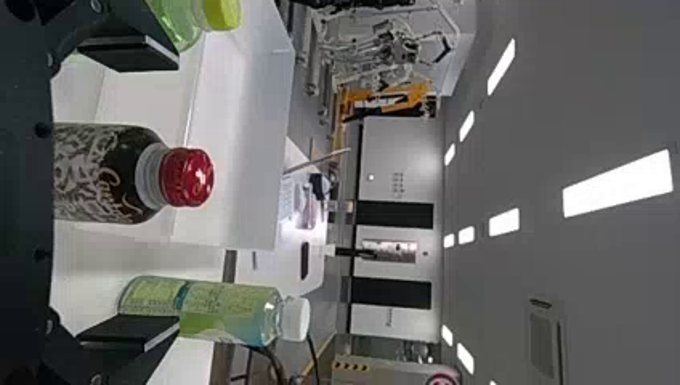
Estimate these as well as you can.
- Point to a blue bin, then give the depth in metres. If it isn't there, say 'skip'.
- skip
- Point to the red-capped bottle, then give the depth in metres. If it isn't there, say 'skip'.
- [108, 172], 0.21 m
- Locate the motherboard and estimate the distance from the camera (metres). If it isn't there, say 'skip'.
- skip
